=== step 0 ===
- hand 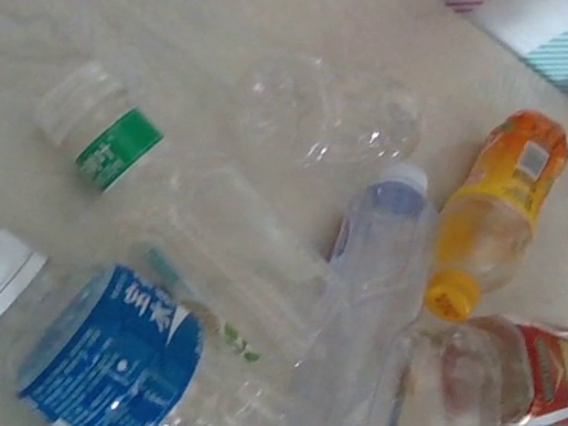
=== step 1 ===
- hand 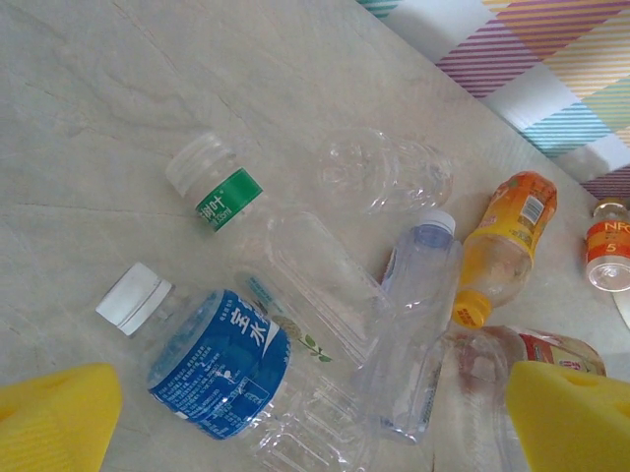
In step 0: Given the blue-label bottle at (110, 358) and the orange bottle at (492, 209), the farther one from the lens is the orange bottle.
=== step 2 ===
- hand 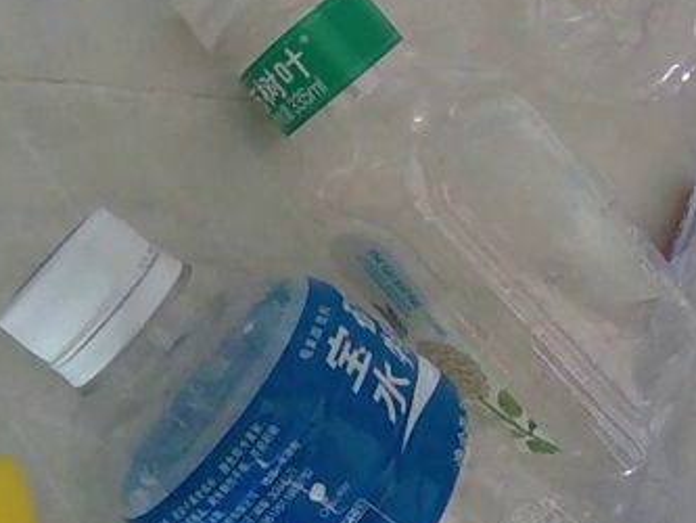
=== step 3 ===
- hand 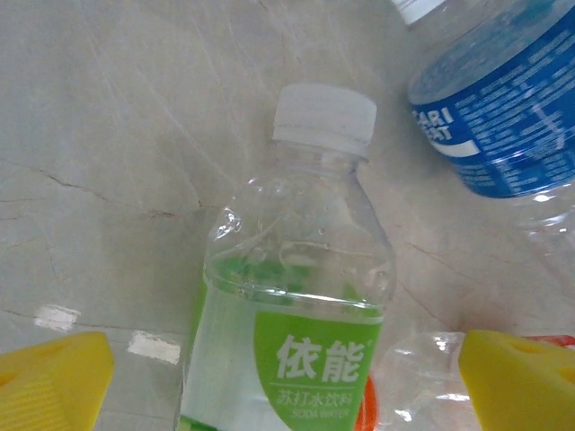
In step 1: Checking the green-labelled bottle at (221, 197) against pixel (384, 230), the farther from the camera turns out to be pixel (384, 230).
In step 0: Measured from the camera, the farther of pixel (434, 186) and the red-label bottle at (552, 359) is pixel (434, 186).
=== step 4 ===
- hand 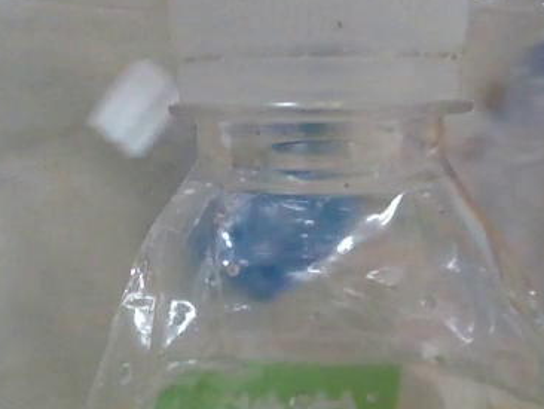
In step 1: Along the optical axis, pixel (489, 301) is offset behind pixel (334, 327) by 0.104 m.
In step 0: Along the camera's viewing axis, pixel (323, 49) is 0.425 m out.
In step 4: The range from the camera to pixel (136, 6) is 0.254 m.
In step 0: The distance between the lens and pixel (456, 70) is 0.522 m.
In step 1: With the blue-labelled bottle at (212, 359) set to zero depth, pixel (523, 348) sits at 0.128 m.
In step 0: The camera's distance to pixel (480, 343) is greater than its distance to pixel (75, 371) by 0.145 m.
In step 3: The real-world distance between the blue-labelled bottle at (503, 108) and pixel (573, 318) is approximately 0.158 m.
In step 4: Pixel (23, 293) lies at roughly 0.216 m from the camera.
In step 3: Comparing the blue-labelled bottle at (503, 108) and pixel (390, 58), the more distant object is pixel (390, 58).
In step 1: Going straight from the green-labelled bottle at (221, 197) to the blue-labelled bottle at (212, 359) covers 0.089 m.
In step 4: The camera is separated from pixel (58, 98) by 0.234 m.
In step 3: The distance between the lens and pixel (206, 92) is 0.133 m.
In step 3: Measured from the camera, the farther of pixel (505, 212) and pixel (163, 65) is pixel (505, 212).
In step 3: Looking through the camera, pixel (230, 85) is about 0.135 m away.
